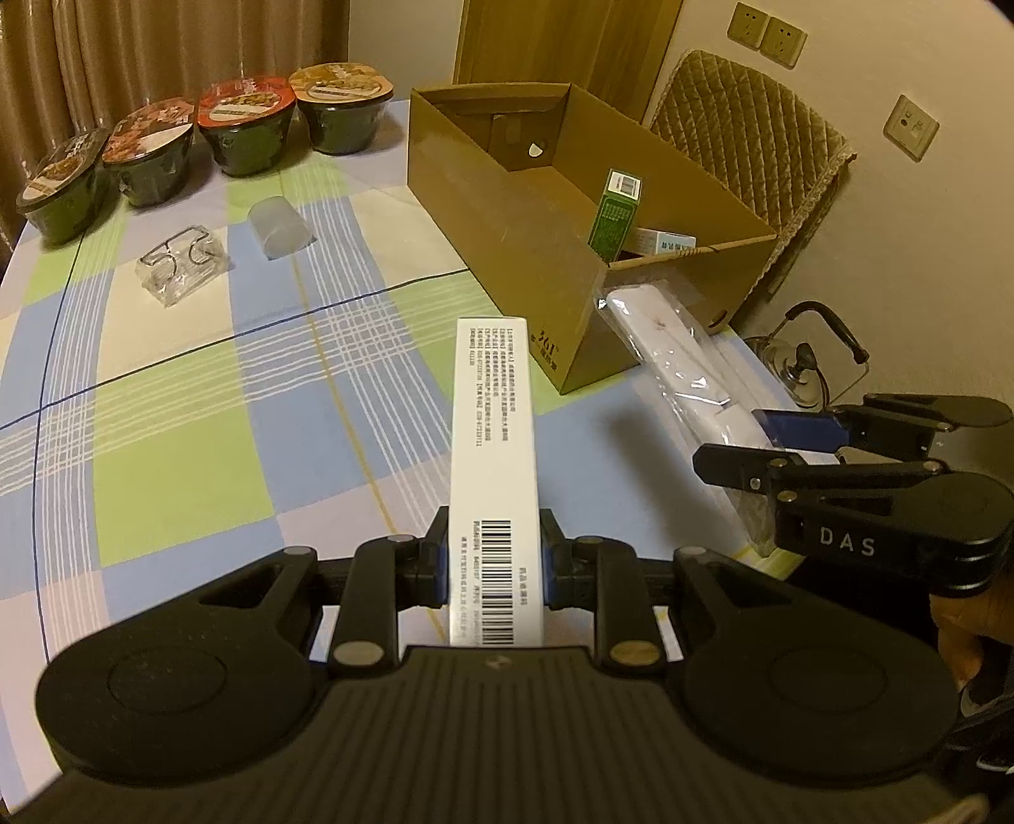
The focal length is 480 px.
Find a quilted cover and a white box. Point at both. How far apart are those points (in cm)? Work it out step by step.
Quilted cover: pixel (723, 113), depth ≈ 71.9 cm
White box: pixel (494, 539), depth ≈ 12.1 cm
Gap in the image plane ≈ 74.8 cm
Depth gap = 71.9 − 12.1 = 59.8 cm
Total distance = √(gap in the image plane² + depth gap²) = √(74.8² + 59.8²) = 95.8 cm
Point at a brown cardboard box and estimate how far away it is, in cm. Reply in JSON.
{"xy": [515, 213], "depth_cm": 33.3}
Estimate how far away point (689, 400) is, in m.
0.211
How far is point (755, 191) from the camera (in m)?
0.728
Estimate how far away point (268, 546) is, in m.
0.272
